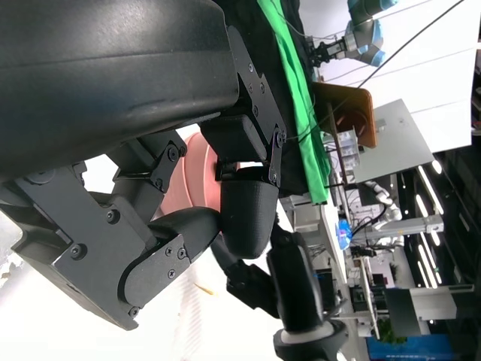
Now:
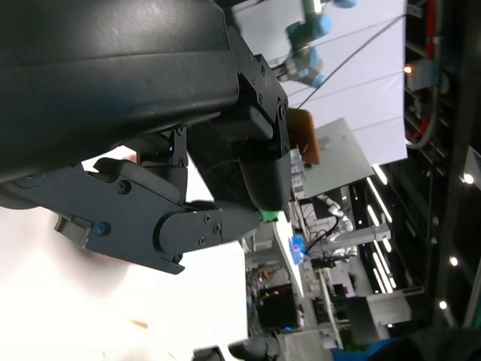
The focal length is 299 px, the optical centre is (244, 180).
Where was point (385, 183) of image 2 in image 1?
[438, 172]
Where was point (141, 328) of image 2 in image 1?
[208, 294]
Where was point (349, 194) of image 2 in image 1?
[396, 182]
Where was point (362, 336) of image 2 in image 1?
[402, 329]
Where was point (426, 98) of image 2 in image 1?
out of view
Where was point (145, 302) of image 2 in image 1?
[210, 273]
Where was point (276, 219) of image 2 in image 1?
[325, 202]
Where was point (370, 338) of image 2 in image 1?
[411, 332]
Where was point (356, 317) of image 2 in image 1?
[397, 309]
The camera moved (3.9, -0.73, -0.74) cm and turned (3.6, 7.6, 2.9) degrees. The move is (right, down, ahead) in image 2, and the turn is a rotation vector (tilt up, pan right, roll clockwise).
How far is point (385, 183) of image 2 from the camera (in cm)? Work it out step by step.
Same point in image 1: (438, 172)
Lens distortion: small
With the camera's turn undone = (438, 172) rotated by (-3.6, -7.6, -2.9) degrees = (386, 183)
Parallax in x = 386 − 385 = 1 px, too small to triangulate
Estimated depth ≈ 559.4 cm
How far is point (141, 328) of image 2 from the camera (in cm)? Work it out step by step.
Same point in image 1: (208, 294)
Lens distortion: small
With the camera's turn undone = (208, 294) rotated by (-3.6, -7.6, -2.9) degrees = (172, 322)
Parallax in x = 172 − 141 = 31 px
Pixels from centre = 172 − 244 = -72 px
Depth = (focal length × move right − pixels from centre × move ahead) ÷ parallax = (299 × 3.9 − (-72) × (-0.74)) ÷ 31 = (1166.1 − 53.28) ÷ 31 = 1112.82 ÷ 31 = 35.9 cm
